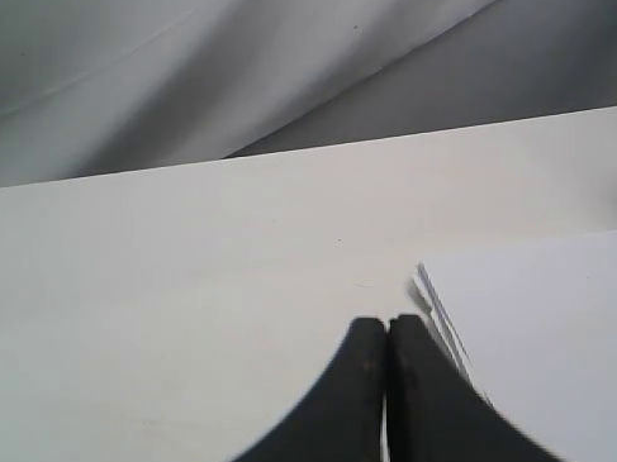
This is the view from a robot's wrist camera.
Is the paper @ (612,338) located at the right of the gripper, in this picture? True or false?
true
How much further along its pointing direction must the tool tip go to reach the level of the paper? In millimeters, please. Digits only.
249
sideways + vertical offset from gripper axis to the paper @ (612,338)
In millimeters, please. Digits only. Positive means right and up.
(146, -140)
